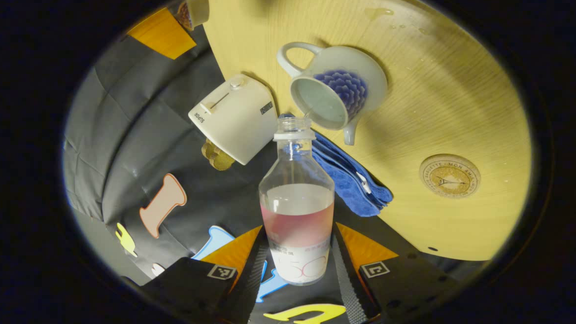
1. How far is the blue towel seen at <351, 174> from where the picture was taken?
31.5 cm
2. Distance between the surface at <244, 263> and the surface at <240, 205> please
39.7 cm
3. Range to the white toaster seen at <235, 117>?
28.1 cm
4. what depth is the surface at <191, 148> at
46.9 cm
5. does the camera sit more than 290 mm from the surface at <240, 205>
yes
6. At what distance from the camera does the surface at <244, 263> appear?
8.0 cm
